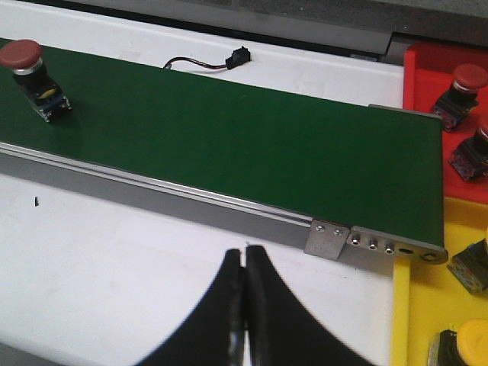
[request] Sweeping your eyes across from the left edge, would the red button near (20, 53) be seen before or after the midpoint?
[reply] Before.
[request] If the red button near (20, 53) got shoved toward the yellow button near (473, 332), would it move to the right from the camera's view?
[reply] Yes.
[request] Turn the image upside down: which of the yellow button near (473, 332) or the red button near (20, 53) would now appear lower?
[reply] The red button.
